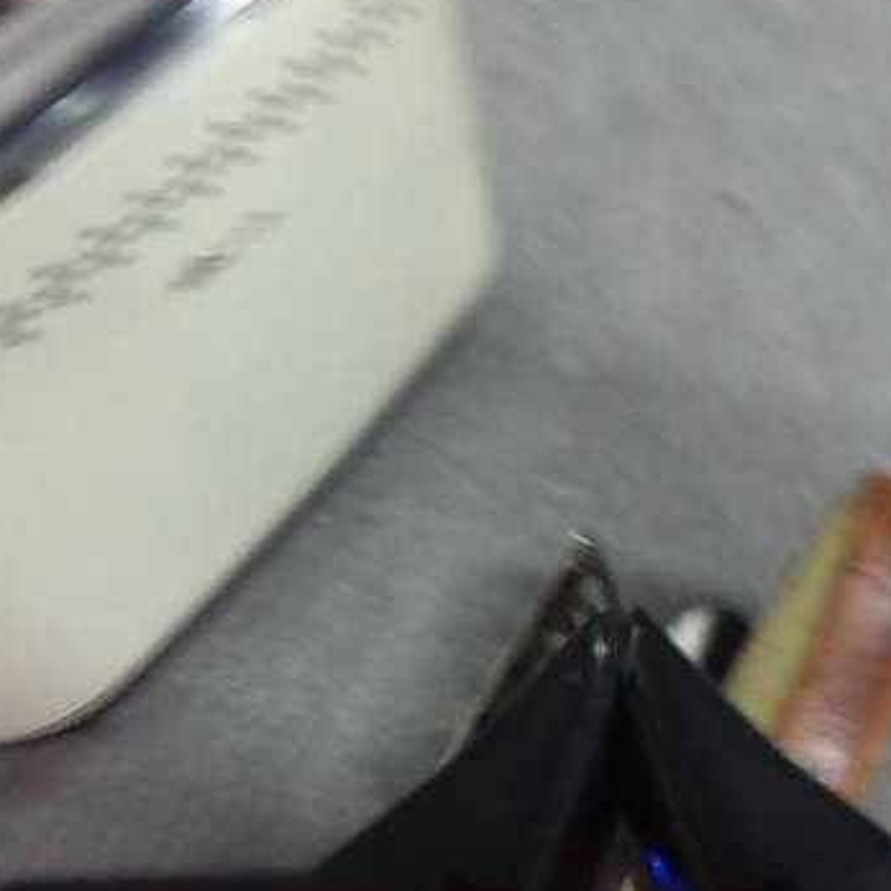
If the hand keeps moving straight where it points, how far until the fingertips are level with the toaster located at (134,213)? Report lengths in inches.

6.3 inches

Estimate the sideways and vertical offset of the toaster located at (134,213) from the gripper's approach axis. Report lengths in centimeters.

left 11.1 centimeters and up 2.1 centimeters

